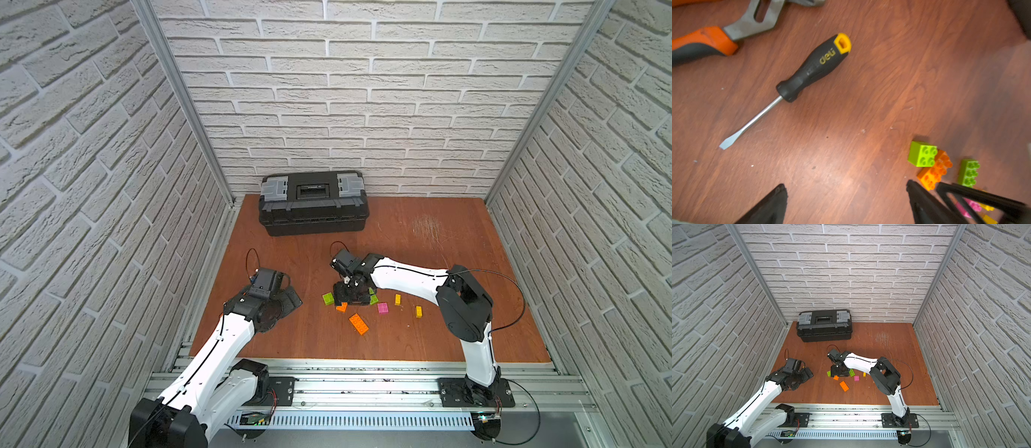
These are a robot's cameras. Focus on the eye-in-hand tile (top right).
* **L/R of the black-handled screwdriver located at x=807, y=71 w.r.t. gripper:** left
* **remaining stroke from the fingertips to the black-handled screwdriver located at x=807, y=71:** 7.0 cm
